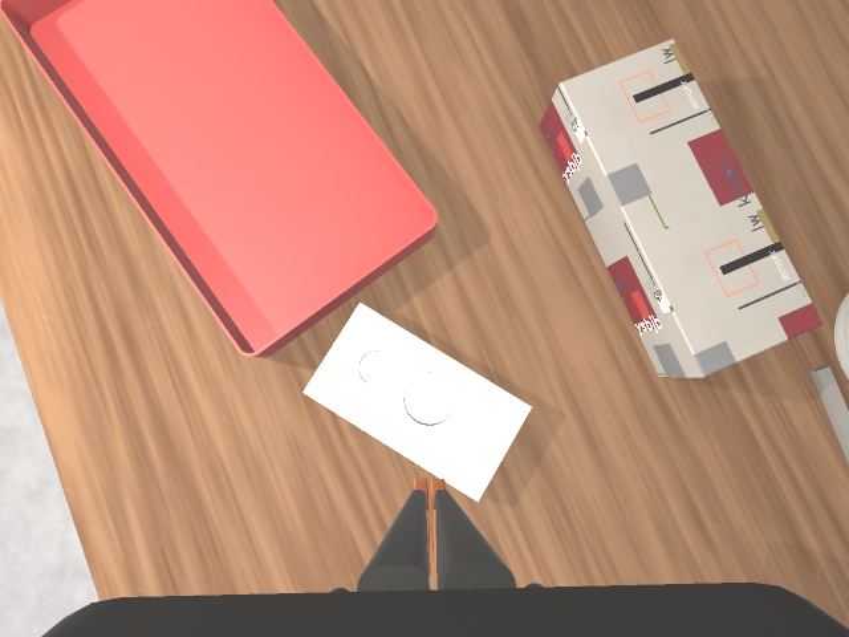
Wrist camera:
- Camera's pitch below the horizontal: 83°
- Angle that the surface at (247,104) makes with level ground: 0°
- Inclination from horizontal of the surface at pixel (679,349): 90°
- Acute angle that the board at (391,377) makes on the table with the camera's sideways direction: 31°
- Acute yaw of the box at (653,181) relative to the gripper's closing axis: 68°
